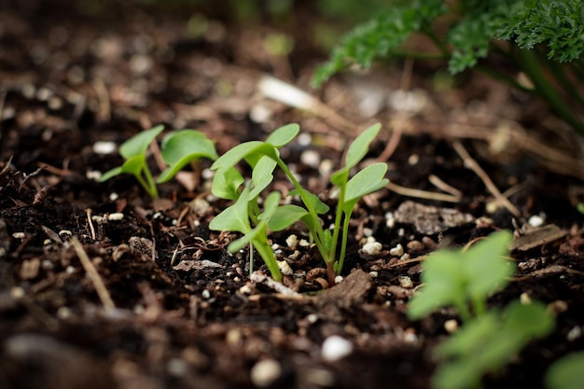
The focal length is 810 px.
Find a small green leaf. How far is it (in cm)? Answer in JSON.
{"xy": [488, 265], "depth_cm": 18.0}
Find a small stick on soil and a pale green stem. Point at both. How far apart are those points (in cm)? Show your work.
Small stick on soil: pixel (422, 193), depth ≈ 27.6 cm
Pale green stem: pixel (337, 224), depth ≈ 21.9 cm
Difference across the image ≈ 3.3 cm
Depth difference = 27.6 − 21.9 = 5.7 cm
Distance = √(difference across the image² + depth difference²) = √(3.3² + 5.7²) = 6.6 cm
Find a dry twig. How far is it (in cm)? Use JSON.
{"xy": [484, 177], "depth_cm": 28.3}
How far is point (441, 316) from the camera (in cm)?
20.7
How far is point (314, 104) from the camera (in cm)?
34.9
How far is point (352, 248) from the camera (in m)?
0.247
